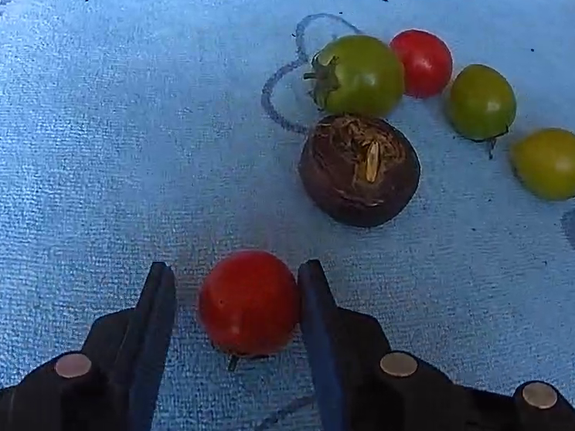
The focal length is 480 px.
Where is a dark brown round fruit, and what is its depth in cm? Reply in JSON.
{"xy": [359, 169], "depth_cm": 13.8}
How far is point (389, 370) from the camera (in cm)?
7.4
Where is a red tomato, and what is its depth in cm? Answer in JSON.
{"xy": [248, 302], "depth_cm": 10.9}
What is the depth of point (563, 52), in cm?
22.4
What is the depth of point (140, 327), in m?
0.09
